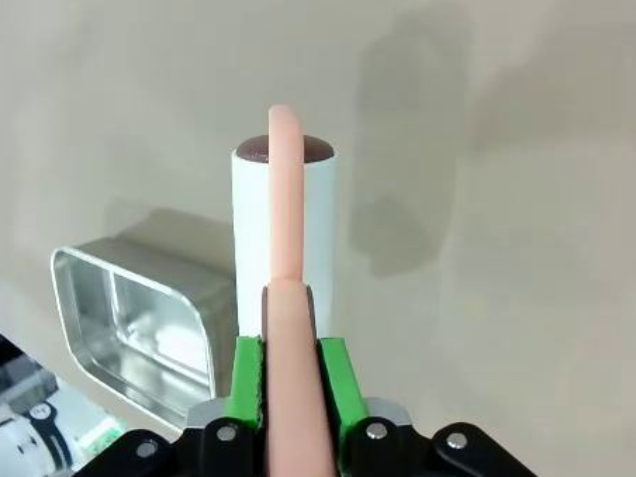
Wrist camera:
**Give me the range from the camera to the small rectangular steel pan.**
About 45.0 cm

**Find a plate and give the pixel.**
I can't tell, because I don't see any plate.

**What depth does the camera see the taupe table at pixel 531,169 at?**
About 23.6 cm

